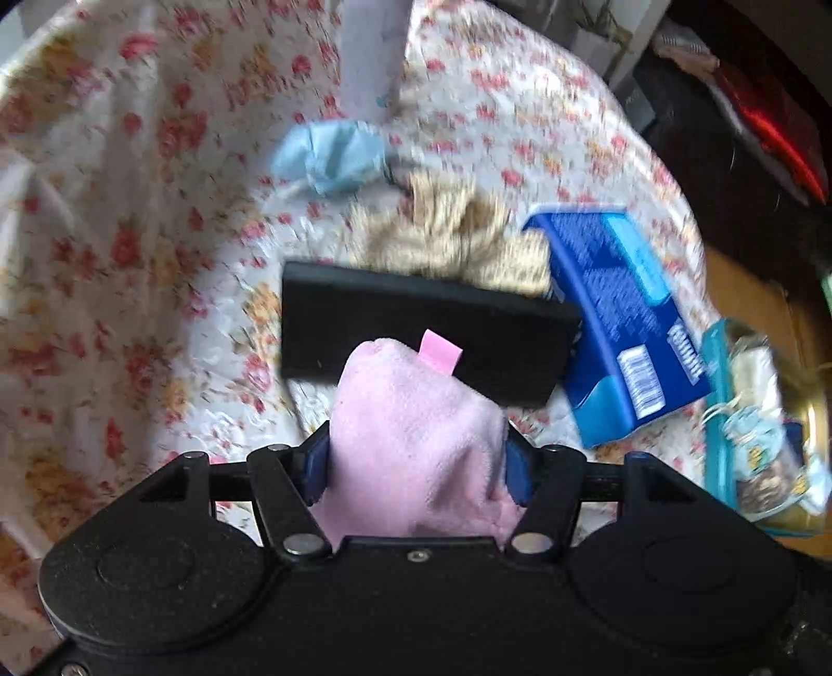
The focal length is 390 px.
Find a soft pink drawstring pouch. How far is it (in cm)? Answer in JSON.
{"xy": [411, 437], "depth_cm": 11.6}
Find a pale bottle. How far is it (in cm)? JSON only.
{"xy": [369, 52], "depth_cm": 26.3}
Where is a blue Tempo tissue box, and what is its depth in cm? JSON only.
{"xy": [624, 328], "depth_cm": 20.0}
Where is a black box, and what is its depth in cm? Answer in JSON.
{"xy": [381, 308], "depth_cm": 18.7}
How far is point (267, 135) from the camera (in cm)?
27.9
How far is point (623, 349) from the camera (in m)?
0.194
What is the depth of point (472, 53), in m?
0.393
